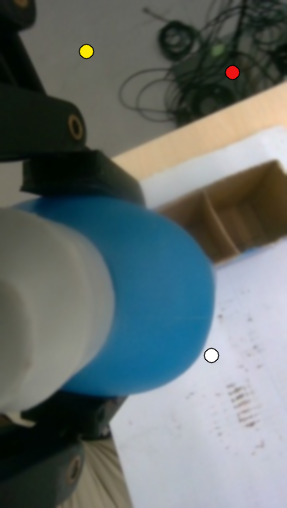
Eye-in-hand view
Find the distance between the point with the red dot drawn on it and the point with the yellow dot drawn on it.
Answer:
roughly 81.4 cm
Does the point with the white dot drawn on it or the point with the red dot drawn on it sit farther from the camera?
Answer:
the point with the red dot drawn on it
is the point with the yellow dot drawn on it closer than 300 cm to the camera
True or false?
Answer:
true
